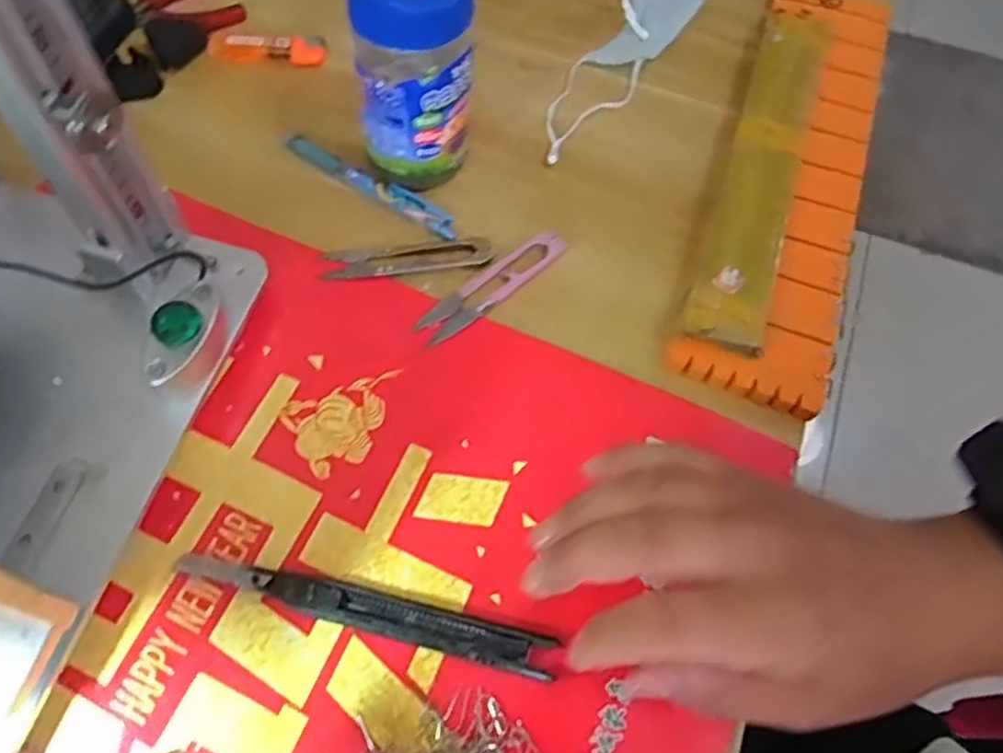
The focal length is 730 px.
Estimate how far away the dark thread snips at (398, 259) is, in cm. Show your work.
Edges: (324, 273), (493, 254)
True size across the view ~ 10.0 cm
Size in the image = sqrt((493 - 324)**2 + (273 - 254)**2) = 170 px
Depth = focal length * true size / size in the image = 730 * 10.0 / 170 = 42.9 cm
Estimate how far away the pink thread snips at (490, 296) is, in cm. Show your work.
Edges: (418, 332), (559, 235)
True size across the view ~ 9.9 cm
Size in the image = sqrt((559 - 418)**2 + (332 - 235)**2) = 171 px
Depth = focal length * true size / size in the image = 730 * 9.9 / 171 = 42.3 cm
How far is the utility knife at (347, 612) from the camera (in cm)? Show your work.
Edges: (182, 557), (543, 659)
True size across the view ~ 16.8 cm
Size in the image = sqrt((543 - 182)**2 + (659 - 557)**2) = 375 px
Depth = focal length * true size / size in the image = 730 * 16.8 / 375 = 32.7 cm
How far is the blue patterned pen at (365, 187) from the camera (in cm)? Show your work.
Edges: (289, 137), (456, 232)
True size across the view ~ 12.0 cm
Size in the image = sqrt((456 - 289)**2 + (232 - 137)**2) = 192 px
Depth = focal length * true size / size in the image = 730 * 12.0 / 192 = 45.6 cm
